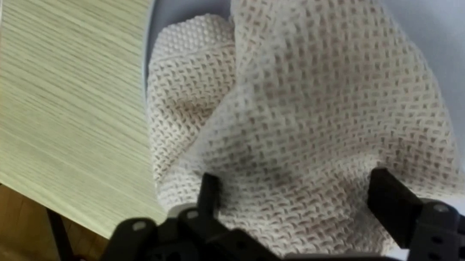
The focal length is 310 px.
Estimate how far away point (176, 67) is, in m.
0.161
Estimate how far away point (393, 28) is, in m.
0.131
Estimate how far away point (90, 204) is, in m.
0.248
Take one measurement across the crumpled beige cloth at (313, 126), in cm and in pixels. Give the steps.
True size ≈ 14.8 cm
Endpoints: (149, 128), (451, 126)
Size in pixels = √((451 - 149)² + (128 - 126)²) = 302 px
